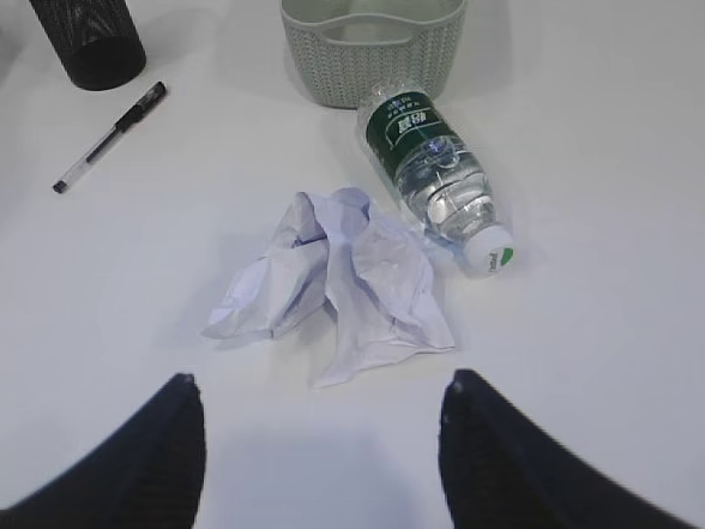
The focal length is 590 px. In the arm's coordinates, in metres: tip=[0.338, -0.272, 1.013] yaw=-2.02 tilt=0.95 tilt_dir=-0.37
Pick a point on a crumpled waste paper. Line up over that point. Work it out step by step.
Crumpled waste paper: pixel (339, 276)
Spot straight below the gripper: (359, 526)
Error right in the image ≈ -0.003 m
Error up in the image ≈ 0.138 m
Image right, in the arm's axes = (cos(yaw), sin(yaw)) = (cos(-2.02), sin(-2.02)) = (-0.434, -0.901)
Image up, in the arm's axes = (-sin(yaw), cos(yaw)) = (0.901, -0.434)
Move = error right * image right + error up * image up = -0.003 * (-0.434, -0.901) + 0.138 * (0.901, -0.434) = (0.126, -0.057) m
Target = tip + move = (0.338, -0.272) + (0.126, -0.057) = (0.464, -0.329) m
Length of the move = sqrt(0.126^2 + (-0.057)^2) = 0.138 m
Lined up to begin with (within 0.02 m)? 0.138 >= 0.02, so no
